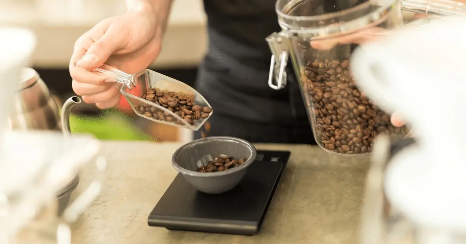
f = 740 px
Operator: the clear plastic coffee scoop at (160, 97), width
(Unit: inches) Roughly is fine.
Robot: About 2in.
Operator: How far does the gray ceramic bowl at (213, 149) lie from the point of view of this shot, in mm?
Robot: About 869mm.
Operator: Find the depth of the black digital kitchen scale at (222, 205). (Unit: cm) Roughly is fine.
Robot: About 80cm.
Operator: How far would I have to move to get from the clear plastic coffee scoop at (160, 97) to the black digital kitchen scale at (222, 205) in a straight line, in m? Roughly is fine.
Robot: About 0.14m.
